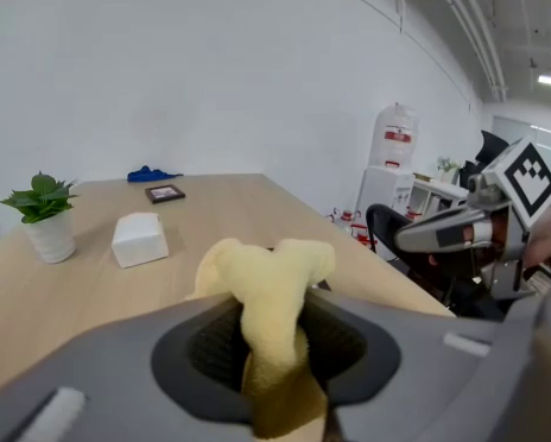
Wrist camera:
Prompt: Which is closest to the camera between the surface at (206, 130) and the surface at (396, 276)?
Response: the surface at (396, 276)

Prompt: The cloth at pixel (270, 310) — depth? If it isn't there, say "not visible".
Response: ~67 mm

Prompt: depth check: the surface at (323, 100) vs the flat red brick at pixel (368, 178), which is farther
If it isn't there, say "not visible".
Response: not visible

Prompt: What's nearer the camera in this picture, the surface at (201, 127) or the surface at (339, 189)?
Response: the surface at (201, 127)

